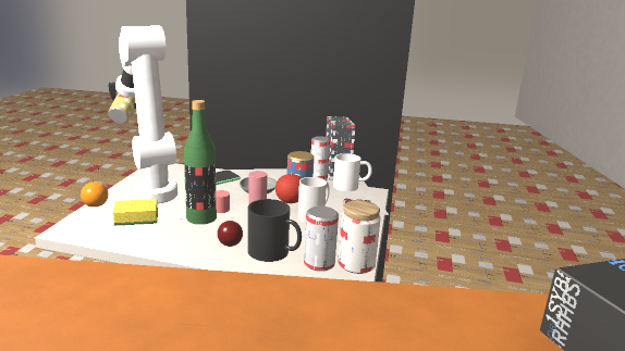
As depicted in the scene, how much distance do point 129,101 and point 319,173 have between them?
0.65 meters

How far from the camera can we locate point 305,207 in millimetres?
1242

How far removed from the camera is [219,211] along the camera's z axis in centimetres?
127.7

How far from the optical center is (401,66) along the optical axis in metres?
1.71

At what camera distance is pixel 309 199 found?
1.23 meters

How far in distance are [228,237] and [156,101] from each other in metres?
0.43

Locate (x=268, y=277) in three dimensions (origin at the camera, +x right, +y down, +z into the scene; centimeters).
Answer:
(-3.0, 6.7, 33.0)

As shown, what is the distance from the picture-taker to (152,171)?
129.3 centimetres

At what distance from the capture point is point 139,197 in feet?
4.28

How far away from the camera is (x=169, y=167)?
156.5 cm

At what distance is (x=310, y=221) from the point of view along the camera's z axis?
1.02 metres

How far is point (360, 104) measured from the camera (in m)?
1.78

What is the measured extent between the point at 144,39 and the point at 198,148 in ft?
1.06

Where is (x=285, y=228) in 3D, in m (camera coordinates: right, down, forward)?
(-0.059, 0.113, 1.069)

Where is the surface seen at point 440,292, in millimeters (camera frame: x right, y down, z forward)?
(79, 74, 330)

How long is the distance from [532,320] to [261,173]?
1.04 meters

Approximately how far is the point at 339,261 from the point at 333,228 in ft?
0.29
